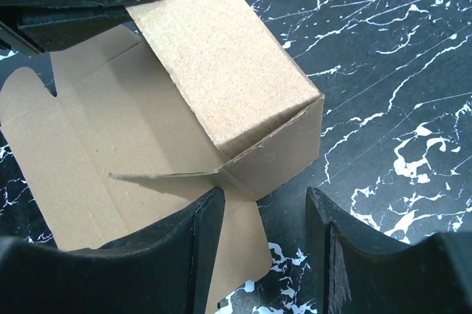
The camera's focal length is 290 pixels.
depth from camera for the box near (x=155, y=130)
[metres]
0.226

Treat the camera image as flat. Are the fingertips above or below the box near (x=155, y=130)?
below

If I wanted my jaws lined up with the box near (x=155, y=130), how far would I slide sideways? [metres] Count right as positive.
-0.089

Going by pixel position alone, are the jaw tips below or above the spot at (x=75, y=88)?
below

